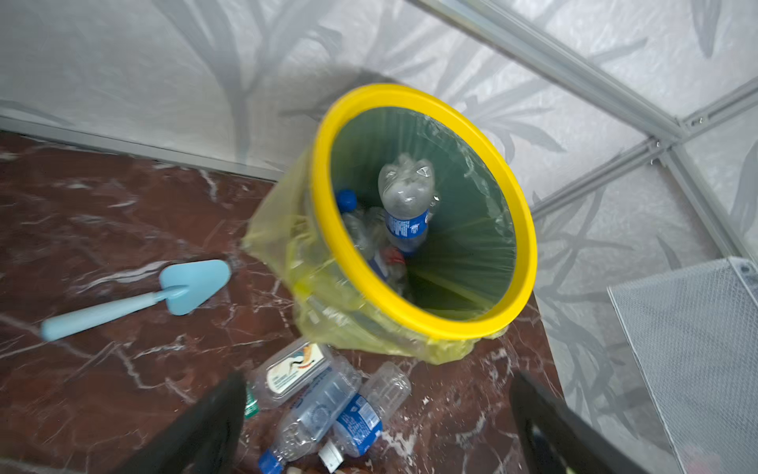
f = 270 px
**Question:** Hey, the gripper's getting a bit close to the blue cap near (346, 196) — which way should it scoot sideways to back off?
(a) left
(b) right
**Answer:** b

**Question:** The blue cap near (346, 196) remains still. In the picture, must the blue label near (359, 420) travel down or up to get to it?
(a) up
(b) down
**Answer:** a

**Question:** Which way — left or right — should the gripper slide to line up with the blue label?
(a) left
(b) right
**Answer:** a

